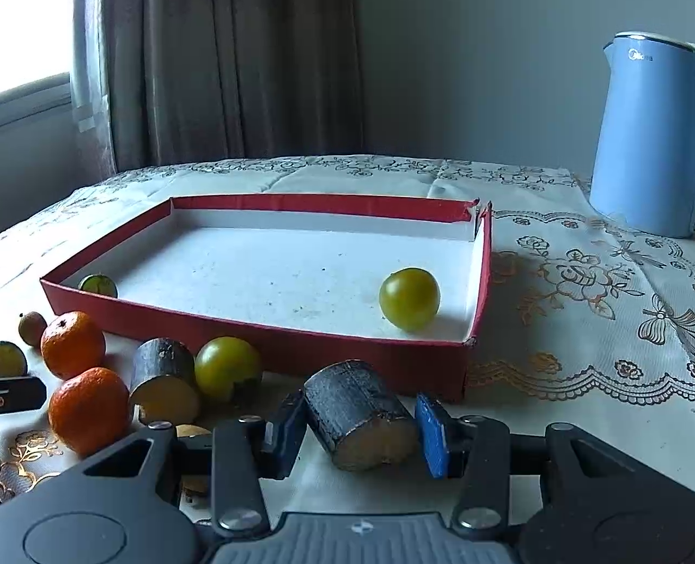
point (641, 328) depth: 0.219 m
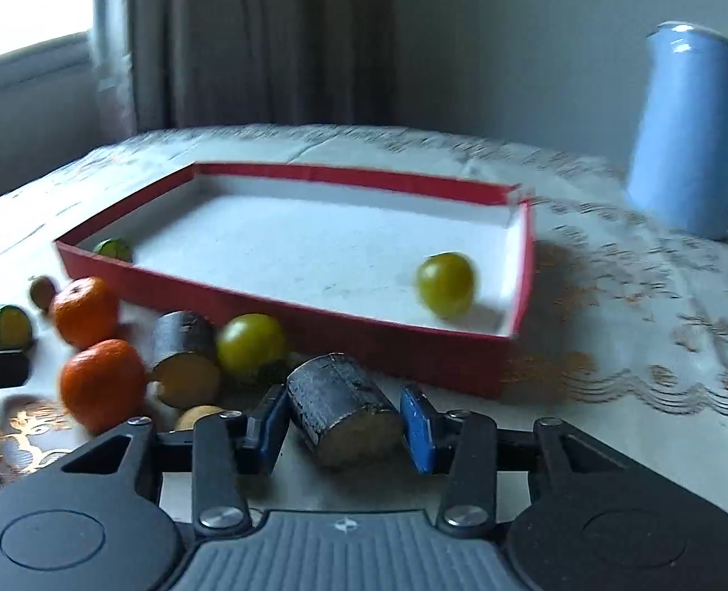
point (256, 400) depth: 0.179 m
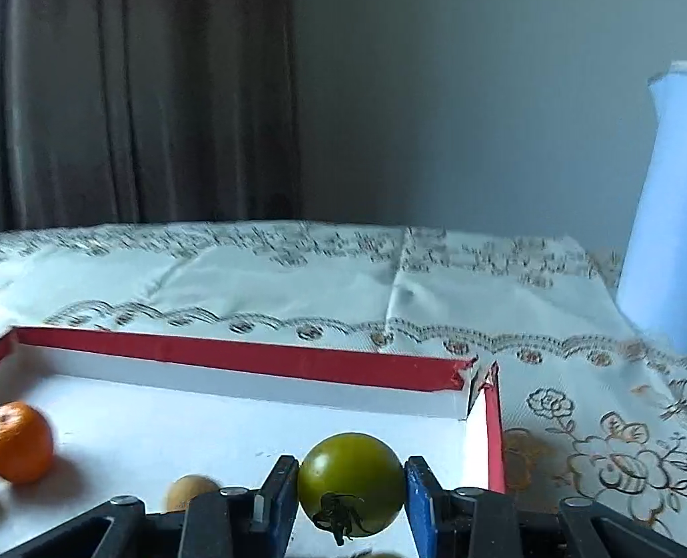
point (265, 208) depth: 1.334 m
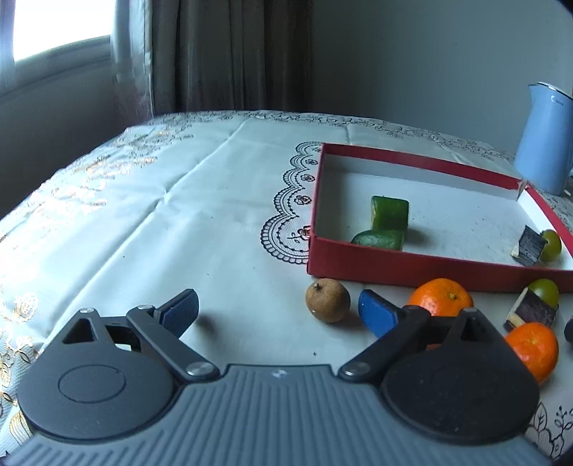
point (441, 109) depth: 0.942 m
